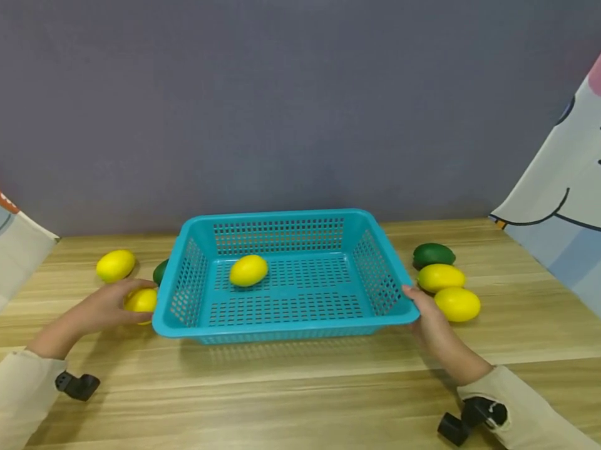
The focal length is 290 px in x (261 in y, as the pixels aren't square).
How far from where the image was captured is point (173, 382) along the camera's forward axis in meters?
0.392

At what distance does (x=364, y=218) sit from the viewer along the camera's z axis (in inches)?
21.55

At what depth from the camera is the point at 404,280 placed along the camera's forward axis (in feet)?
1.400

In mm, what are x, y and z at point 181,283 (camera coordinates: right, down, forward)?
(-184, 100, 441)

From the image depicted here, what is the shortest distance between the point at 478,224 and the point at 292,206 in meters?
1.448

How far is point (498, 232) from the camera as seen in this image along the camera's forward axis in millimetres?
693

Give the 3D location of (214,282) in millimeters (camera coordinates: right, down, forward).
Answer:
(-160, 119, 532)

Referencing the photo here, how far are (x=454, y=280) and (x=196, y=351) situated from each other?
1.443ft

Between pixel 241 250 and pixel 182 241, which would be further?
pixel 241 250

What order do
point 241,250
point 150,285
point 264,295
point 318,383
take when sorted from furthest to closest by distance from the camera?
point 241,250 > point 264,295 > point 150,285 > point 318,383

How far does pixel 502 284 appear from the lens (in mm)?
544

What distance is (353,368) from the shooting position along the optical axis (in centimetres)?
42.0

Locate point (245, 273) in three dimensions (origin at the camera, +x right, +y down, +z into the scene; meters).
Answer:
(-0.096, 0.094, 0.503)

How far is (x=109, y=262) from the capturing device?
50.7 centimetres

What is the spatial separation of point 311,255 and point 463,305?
272 millimetres

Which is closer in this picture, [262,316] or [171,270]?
[171,270]

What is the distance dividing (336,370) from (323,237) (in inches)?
10.31

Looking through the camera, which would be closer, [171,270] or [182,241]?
[171,270]

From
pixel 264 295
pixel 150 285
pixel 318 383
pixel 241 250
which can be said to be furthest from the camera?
pixel 241 250

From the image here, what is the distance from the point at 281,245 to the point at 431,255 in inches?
11.08

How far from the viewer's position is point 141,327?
1.473ft

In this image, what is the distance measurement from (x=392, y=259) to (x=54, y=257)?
675 millimetres

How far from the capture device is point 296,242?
0.582 metres
